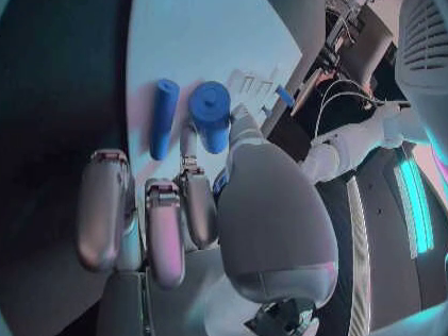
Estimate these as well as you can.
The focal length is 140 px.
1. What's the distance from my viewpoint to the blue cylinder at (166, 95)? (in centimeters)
8.5 cm
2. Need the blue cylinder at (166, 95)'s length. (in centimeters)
5.3 cm
